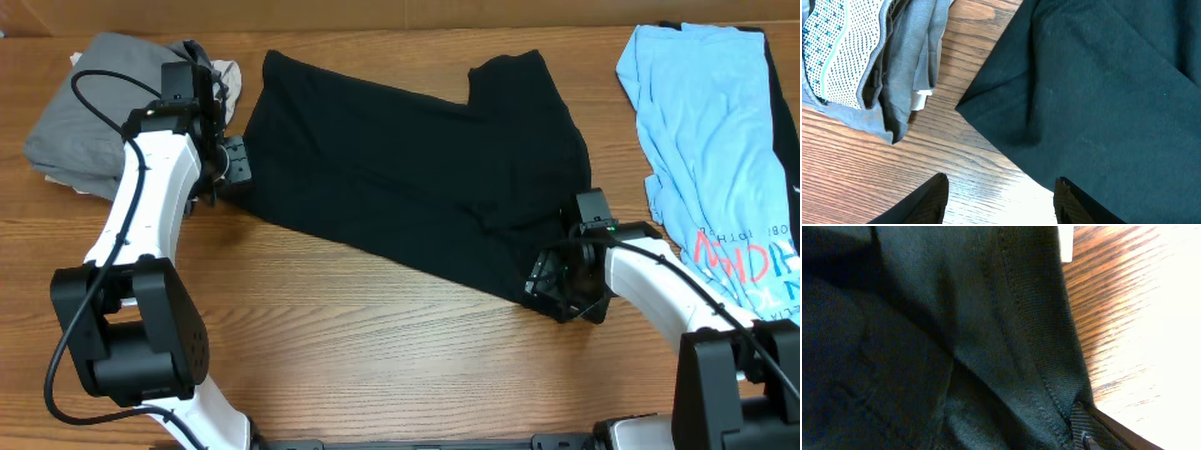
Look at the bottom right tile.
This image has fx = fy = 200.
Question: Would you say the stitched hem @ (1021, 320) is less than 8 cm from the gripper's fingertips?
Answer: Yep.

